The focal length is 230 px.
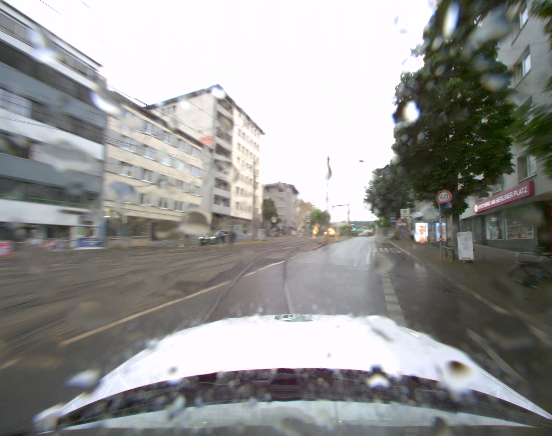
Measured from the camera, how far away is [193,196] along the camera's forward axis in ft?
112

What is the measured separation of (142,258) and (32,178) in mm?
13413

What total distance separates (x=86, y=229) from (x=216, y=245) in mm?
11476

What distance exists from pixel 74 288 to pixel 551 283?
10.8 meters

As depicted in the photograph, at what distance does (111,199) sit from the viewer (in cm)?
2395

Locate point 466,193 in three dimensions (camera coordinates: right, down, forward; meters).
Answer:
(9.80, -1.24, 11.47)

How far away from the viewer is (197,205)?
3535 centimetres

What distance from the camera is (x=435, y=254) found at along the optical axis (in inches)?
492

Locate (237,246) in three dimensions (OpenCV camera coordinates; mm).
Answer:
(-3377, 2563, 21140)

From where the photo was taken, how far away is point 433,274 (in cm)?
778

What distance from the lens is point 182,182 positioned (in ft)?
107

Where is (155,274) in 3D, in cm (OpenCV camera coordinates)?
(-403, 187, 802)

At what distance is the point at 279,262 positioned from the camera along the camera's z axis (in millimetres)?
10507

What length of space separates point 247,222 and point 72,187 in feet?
97.5

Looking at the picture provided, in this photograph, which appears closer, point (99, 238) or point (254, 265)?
point (254, 265)

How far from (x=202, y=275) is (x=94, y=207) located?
21345 millimetres

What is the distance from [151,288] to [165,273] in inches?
87.8

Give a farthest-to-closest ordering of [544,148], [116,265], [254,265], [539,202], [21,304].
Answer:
[539,202] → [116,265] → [254,265] → [21,304] → [544,148]

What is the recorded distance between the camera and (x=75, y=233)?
2126 centimetres

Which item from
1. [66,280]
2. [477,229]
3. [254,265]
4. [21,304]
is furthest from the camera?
[477,229]

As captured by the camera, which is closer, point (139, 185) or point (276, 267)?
point (276, 267)

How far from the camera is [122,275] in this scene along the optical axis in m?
7.87
